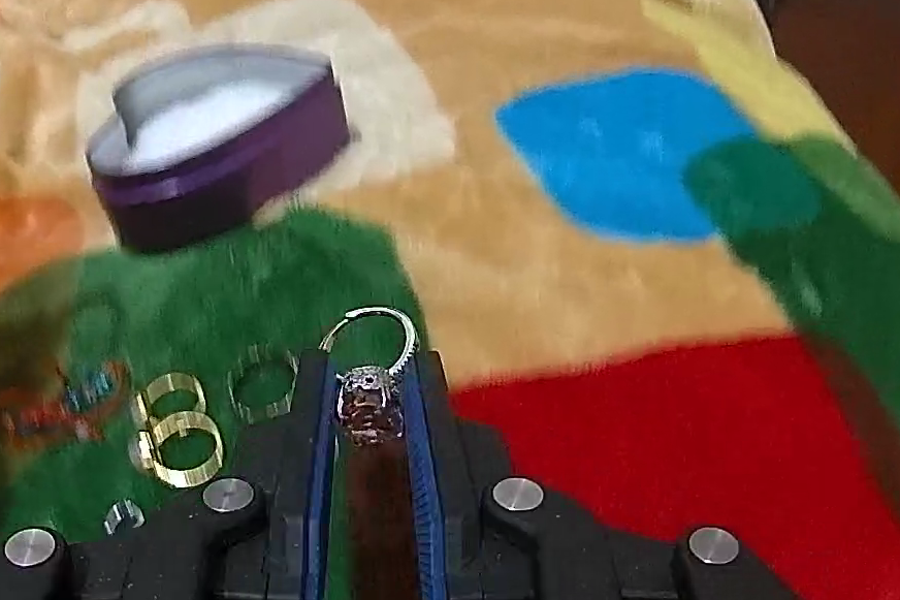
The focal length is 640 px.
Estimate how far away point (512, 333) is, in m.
0.16
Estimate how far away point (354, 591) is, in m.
0.13
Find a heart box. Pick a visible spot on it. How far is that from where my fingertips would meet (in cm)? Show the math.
Where the fingertips would meet: at (363, 391), depth ≈ 12.9 cm
Heart box: at (225, 163), depth ≈ 21.2 cm
Forward = object depth - fingertip depth = 21.2 - 12.9 = 8.3 cm
Right of the fingertips ≈ -4.6 cm
Down from the fingertips ≈ -5.4 cm
Total distance = sqrt(forward^2 + right^2 + down^2) = sqrt(8.3^2 + (-4.6)^2 + (-5.4)^2) = 10.9 cm
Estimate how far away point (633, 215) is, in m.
0.19
